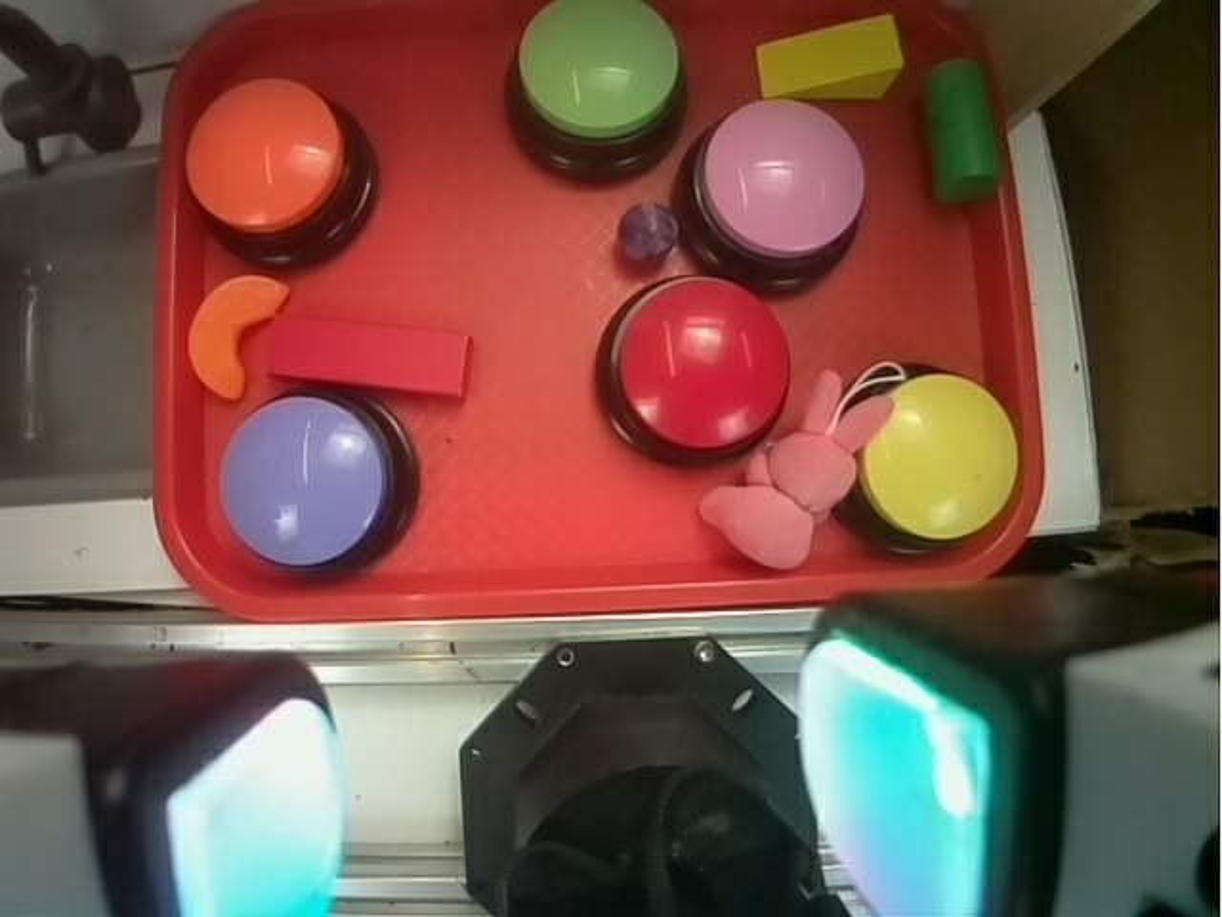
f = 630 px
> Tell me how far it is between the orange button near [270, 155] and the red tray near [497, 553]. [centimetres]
20.1 centimetres
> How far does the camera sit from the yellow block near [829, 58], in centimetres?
29.4 centimetres
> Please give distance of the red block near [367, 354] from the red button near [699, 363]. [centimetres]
14.5 centimetres
